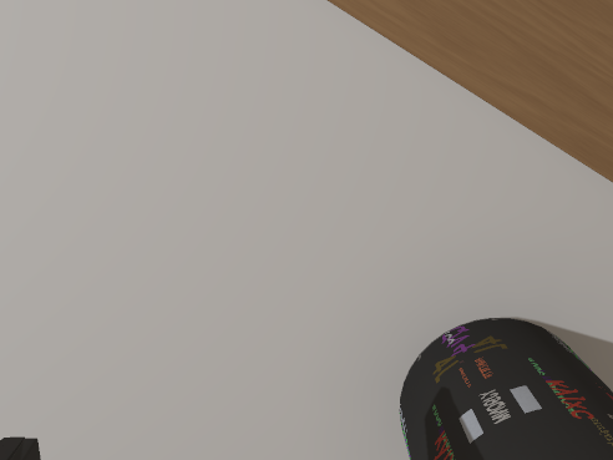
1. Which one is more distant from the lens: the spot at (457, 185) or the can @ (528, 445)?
The spot at (457, 185)
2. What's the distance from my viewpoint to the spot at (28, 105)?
About 0.218 m
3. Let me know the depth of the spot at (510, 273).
About 0.229 m
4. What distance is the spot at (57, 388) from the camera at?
About 0.239 m
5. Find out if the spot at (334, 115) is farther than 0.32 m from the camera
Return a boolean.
False
